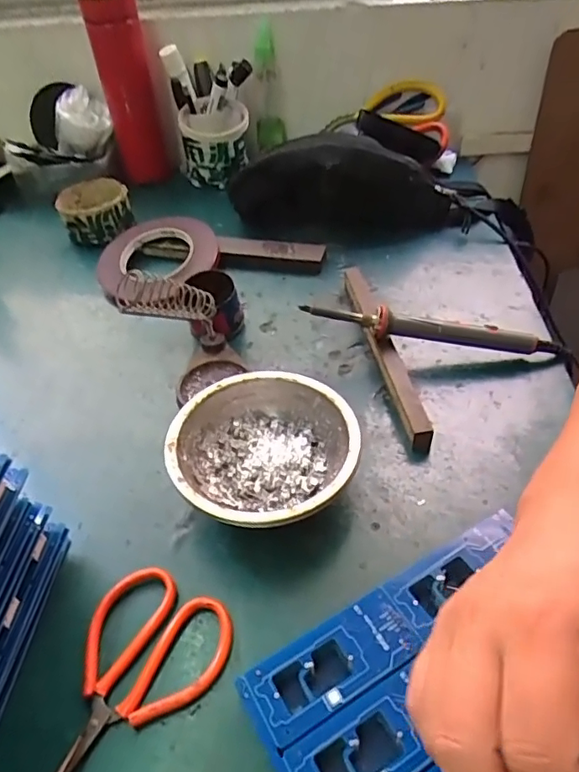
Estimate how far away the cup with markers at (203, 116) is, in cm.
69.8
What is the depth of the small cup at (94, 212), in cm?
66.0
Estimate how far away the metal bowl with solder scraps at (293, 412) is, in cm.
38.6
